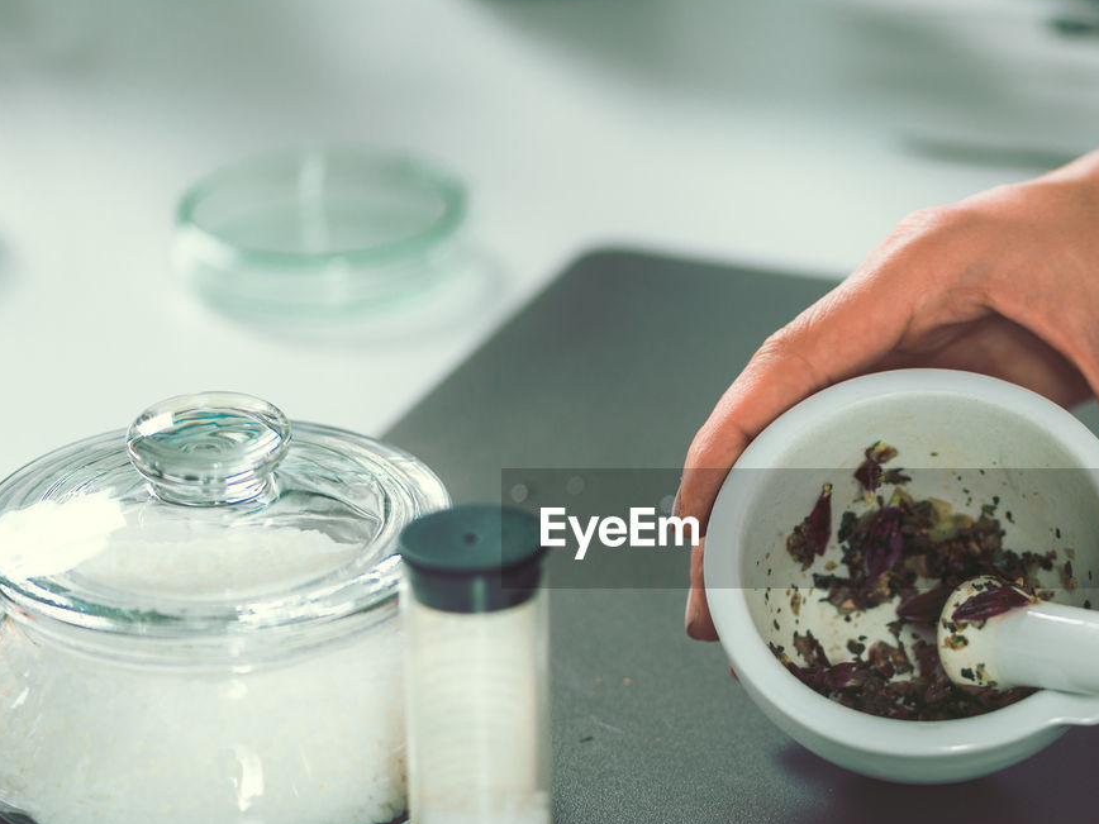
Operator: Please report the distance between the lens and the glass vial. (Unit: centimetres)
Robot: approx. 51.9 cm
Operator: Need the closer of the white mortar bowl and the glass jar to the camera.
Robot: the glass jar
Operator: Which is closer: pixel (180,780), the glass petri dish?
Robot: pixel (180,780)
